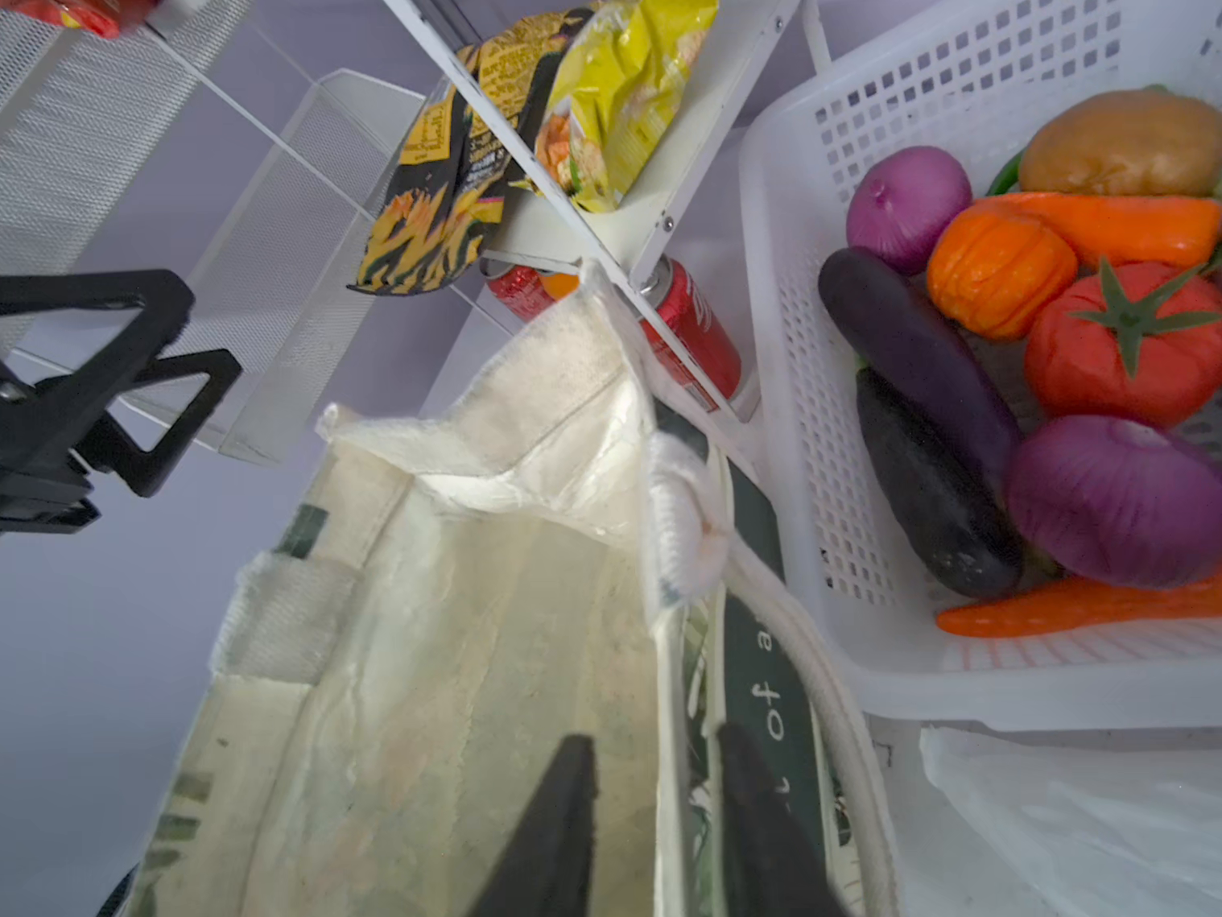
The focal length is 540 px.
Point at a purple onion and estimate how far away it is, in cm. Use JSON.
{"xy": [1119, 498], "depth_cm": 20.1}
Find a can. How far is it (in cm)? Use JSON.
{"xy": [668, 291], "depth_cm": 32.7}
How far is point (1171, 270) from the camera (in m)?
0.240
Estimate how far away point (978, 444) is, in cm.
27.0
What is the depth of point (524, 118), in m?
0.337
